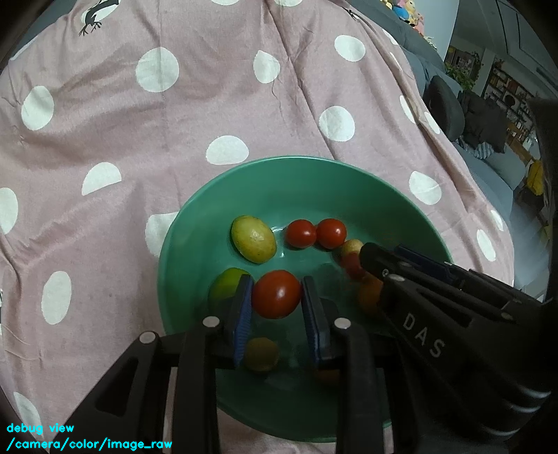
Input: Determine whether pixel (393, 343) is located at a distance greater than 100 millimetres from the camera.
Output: nope
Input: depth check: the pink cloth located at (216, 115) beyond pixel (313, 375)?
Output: yep
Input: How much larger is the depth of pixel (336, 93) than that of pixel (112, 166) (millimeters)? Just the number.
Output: 88
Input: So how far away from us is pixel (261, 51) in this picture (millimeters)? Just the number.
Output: 286
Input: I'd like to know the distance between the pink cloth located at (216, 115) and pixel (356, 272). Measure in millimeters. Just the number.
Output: 308
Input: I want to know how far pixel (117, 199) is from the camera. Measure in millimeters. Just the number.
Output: 202
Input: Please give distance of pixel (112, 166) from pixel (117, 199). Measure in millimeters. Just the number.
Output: 84
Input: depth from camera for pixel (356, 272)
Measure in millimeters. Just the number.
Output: 180
